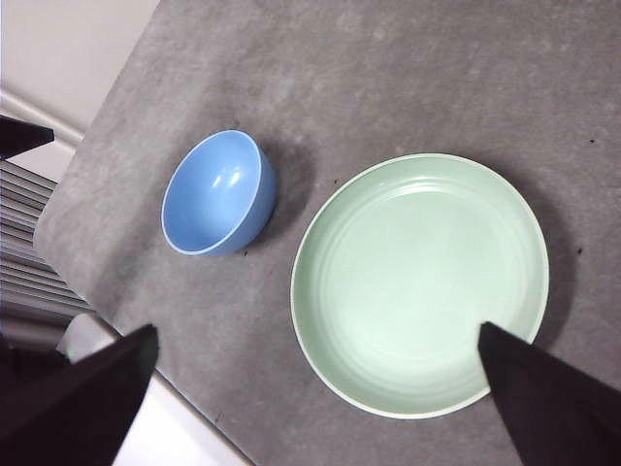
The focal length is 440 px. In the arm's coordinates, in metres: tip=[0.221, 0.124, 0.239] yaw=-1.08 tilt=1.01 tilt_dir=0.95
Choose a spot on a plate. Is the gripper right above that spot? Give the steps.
Plate: pixel (419, 283)
Where the gripper would land: (509, 412)
Error right in the image ~ -0.045 m
Error up in the image ~ 0.093 m
Image right, in the arm's axes = (cos(yaw), sin(yaw)) = (cos(-1.08), sin(-1.08)) = (0.471, -0.882)
Image up, in the arm's axes = (-sin(yaw), cos(yaw)) = (0.882, 0.471)
Move = error right * image right + error up * image up = -0.045 * (0.471, -0.882) + 0.093 * (0.882, 0.471) = (0.061, 0.083) m
Goal = tip + move = (0.221, 0.124) + (0.061, 0.083) = (0.282, 0.207) m
Distance to move = sqrt(0.061**2 + 0.083**2) = 0.103 m
Lined up (within 0.02 m)? 0.103 >= 0.02, so no
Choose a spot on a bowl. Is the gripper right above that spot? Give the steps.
Bowl: pixel (215, 192)
Where the gripper would land: (509, 412)
Error right in the image ~ -0.267 m
Error up in the image ~ 0.243 m
Image right, in the arm's axes = (cos(yaw), sin(yaw)) = (cos(-1.08), sin(-1.08)) = (0.471, -0.882)
Image up, in the arm's axes = (-sin(yaw), cos(yaw)) = (0.882, 0.471)
Move = error right * image right + error up * image up = -0.267 * (0.471, -0.882) + 0.243 * (0.882, 0.471) = (0.089, 0.350) m
Goal = tip + move = (0.221, 0.124) + (0.089, 0.350) = (0.310, 0.474) m
Distance to move = sqrt(0.089**2 + 0.350**2) = 0.361 m
Lined up (within 0.02 m)? 0.361 >= 0.02, so no
